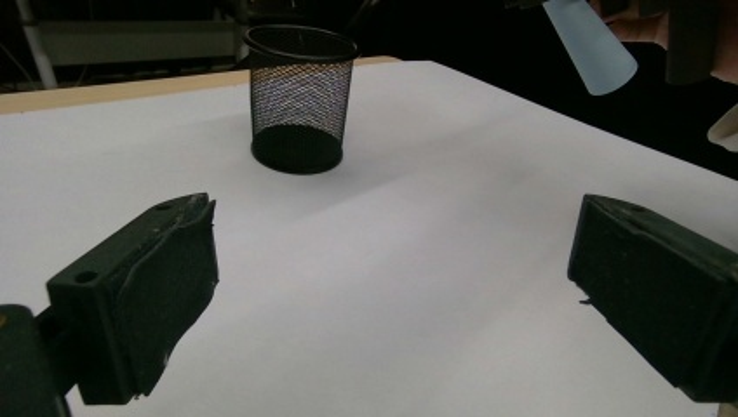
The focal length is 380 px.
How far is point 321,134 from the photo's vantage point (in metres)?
0.304

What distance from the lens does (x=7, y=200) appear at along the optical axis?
23.8 cm

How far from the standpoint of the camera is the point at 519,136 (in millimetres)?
474

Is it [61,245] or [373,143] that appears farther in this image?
[373,143]

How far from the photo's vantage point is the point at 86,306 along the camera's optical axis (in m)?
0.056

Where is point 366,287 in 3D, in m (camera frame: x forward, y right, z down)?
(0.232, -0.002, 0.048)

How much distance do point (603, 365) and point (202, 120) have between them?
37.6 cm

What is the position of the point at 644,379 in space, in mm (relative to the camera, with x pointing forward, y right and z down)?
(212, 156, 97)

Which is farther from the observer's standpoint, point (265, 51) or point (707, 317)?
point (265, 51)

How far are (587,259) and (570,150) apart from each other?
1.470 ft

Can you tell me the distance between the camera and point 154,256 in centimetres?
6.6

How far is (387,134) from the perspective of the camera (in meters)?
0.410

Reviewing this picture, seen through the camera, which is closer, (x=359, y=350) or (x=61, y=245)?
(x=359, y=350)

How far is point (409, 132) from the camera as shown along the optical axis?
1.397 ft

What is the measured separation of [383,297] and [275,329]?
0.215 ft

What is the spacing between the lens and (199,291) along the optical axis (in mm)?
80

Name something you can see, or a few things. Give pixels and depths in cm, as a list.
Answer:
- cup [300, 96]: 27.8 cm

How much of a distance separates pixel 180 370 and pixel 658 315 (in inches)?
7.18
